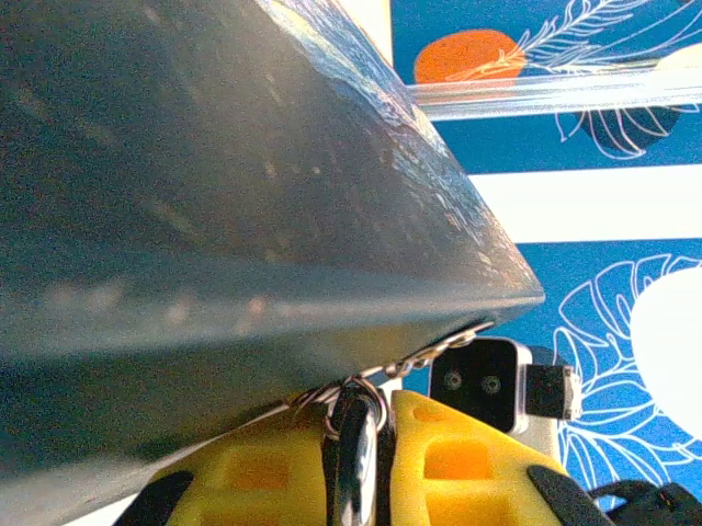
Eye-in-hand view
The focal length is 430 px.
Prompt: Less than 1000 millimetres from the camera: is that where the spot at pixel (602, 53) is? (Y/N)
Response: Y

Prompt: Less than 30 millimetres from the camera: is that where the spot at pixel (406, 432) is? (Y/N)
Response: N

Prompt: Less than 150 millimetres from the camera: is that where the spot at pixel (362, 457) is? (Y/N)
Response: Y

Prompt: Less than 20 millimetres from the camera: is that where the spot at pixel (321, 347) is? (Y/N)
Response: N

Prompt: Less than 22 millimetres from the camera: is that where the spot at pixel (105, 156) is? (Y/N)
Response: N

Prompt: Less than 800 millimetres from the camera: is that where the spot at pixel (392, 45) is? (Y/N)
Response: Y

Prompt: Report the point-to-point distance between the spot at pixel (362, 457) and the spot at pixel (392, 45). Measure in millimetres. A rough figure will do.
Response: 621 millimetres

